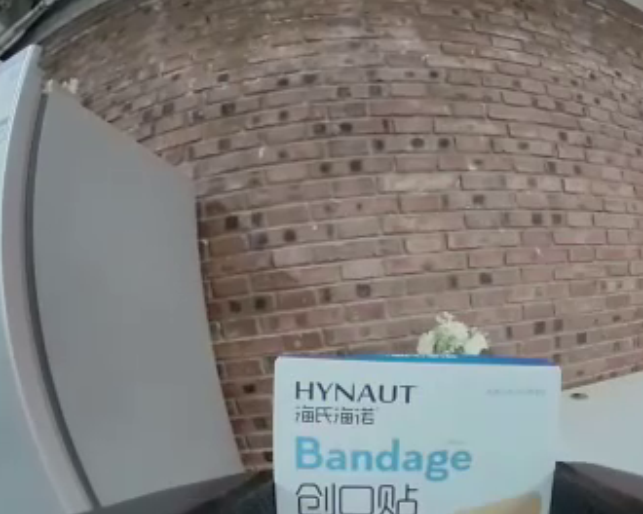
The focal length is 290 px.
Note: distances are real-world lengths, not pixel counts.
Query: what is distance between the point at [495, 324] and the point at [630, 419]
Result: 49.6 centimeters
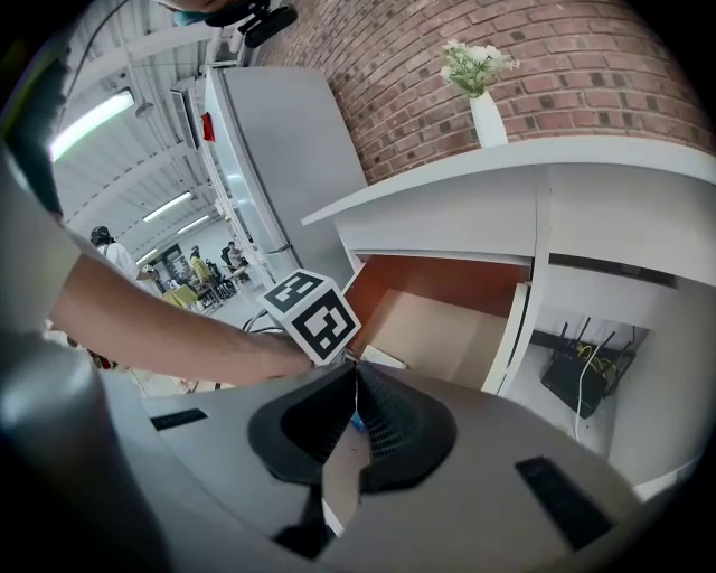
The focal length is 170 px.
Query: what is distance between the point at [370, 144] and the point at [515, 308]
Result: 92.8 centimeters
